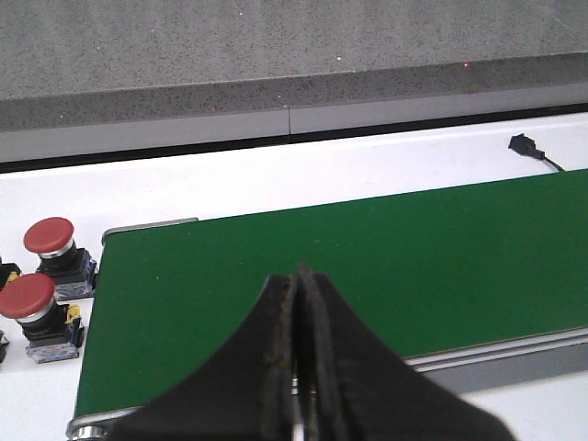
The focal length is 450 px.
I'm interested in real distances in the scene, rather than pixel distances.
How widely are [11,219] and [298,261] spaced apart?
0.334m

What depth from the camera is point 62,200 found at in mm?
504

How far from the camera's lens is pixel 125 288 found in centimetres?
33.6

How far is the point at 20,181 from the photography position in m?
0.530

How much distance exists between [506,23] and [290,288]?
624 mm

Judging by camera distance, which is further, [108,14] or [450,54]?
[108,14]

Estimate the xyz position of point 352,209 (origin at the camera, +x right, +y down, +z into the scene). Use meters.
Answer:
(0.050, 0.008, 0.389)

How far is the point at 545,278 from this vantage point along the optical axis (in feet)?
1.096

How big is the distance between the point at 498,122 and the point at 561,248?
0.934 ft

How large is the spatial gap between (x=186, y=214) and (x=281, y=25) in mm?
298

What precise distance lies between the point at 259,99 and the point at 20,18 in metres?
0.389

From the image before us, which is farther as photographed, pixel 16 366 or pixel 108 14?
pixel 108 14

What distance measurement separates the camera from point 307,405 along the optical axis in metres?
0.103

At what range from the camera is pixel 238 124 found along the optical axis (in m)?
0.553

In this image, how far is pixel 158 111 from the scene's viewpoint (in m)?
0.517

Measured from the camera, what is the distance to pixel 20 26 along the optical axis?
61.9 cm

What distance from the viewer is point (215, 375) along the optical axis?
6.8 cm

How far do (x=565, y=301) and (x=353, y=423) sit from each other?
1.056 ft

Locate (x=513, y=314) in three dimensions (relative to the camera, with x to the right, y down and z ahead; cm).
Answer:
(15.1, 7.9, 31.4)

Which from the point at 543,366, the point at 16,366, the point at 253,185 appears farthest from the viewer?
the point at 253,185

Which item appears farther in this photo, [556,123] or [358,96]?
[556,123]

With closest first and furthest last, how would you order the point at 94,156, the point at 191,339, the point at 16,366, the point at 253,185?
the point at 191,339, the point at 16,366, the point at 253,185, the point at 94,156

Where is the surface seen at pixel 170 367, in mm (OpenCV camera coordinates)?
(-80, 107, 290)
